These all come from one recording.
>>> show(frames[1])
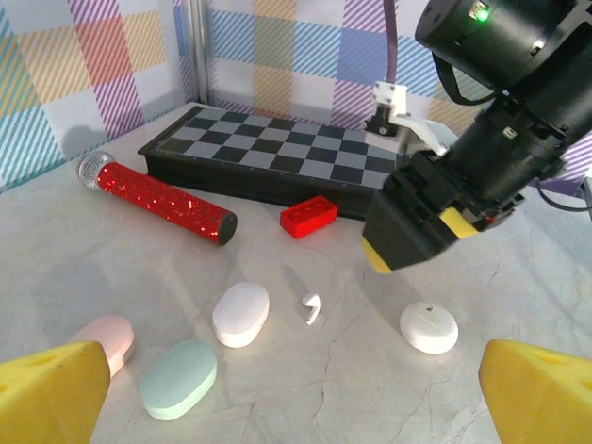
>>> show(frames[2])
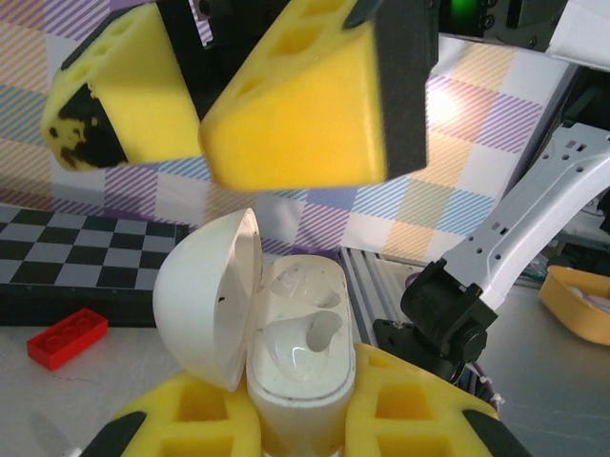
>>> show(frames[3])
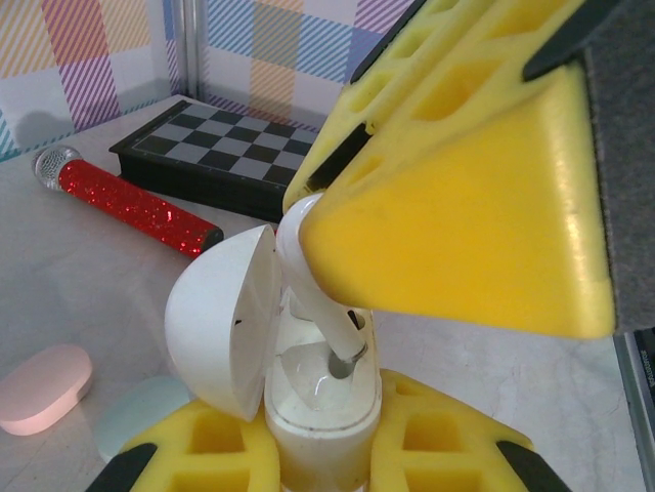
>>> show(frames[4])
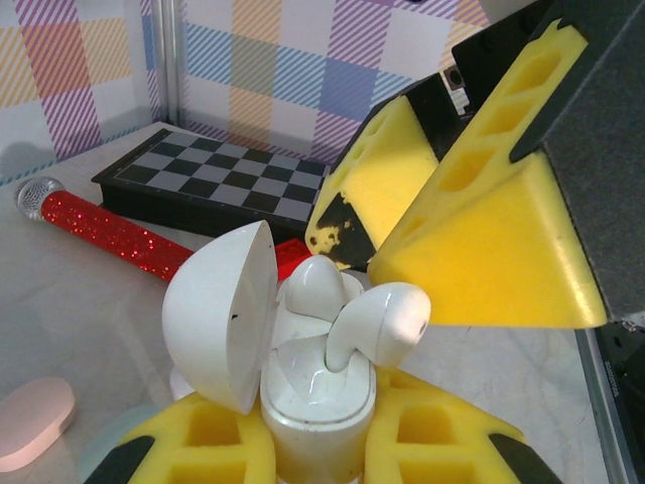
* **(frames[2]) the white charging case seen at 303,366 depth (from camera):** 6.7cm.
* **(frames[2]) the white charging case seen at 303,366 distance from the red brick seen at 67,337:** 38.1cm.
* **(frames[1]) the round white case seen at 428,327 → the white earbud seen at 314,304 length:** 10.2cm.
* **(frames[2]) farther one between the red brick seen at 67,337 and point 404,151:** The red brick seen at 67,337.
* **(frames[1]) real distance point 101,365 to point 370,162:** 45.4cm.
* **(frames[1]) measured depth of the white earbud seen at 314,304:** 34.9cm.
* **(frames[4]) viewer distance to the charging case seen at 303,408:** 6.2cm.
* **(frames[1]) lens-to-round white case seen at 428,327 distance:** 31.9cm.
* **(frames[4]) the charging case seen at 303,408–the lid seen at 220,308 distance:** 2.1cm.
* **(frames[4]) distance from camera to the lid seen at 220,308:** 6.0cm.
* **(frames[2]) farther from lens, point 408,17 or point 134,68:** Point 134,68.
